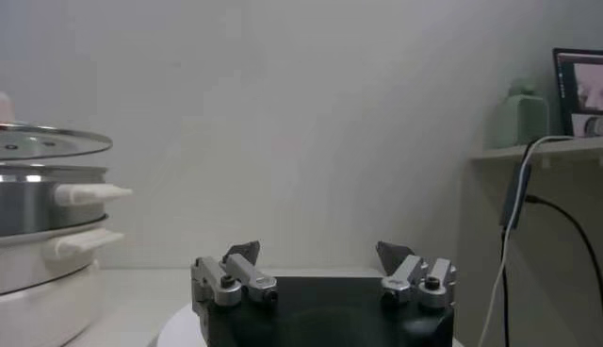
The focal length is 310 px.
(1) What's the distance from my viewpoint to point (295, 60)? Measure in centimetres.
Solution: 74.0 cm
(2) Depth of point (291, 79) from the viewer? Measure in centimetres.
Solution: 73.9 cm
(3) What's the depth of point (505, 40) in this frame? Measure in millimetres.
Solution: 818 mm
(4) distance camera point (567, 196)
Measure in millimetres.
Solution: 834 mm
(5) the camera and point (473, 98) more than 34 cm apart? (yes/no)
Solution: yes
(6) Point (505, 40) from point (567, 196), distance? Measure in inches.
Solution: 18.0 in
